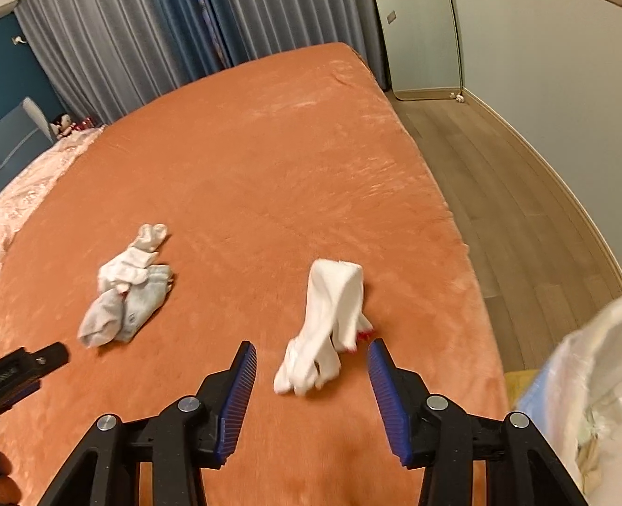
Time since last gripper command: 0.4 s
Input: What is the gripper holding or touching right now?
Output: The gripper doesn't appear to be holding anything; its jaws are open.
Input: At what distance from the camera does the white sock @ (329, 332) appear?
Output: 17.1 centimetres
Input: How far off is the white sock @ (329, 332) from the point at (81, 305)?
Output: 38.9 centimetres
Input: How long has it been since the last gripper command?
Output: It has been 0.4 seconds since the last gripper command.
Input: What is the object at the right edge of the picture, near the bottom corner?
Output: It looks like a bin or container lined with a pale plastic bag.
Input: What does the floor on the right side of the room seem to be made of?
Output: Wood or wood-look planks
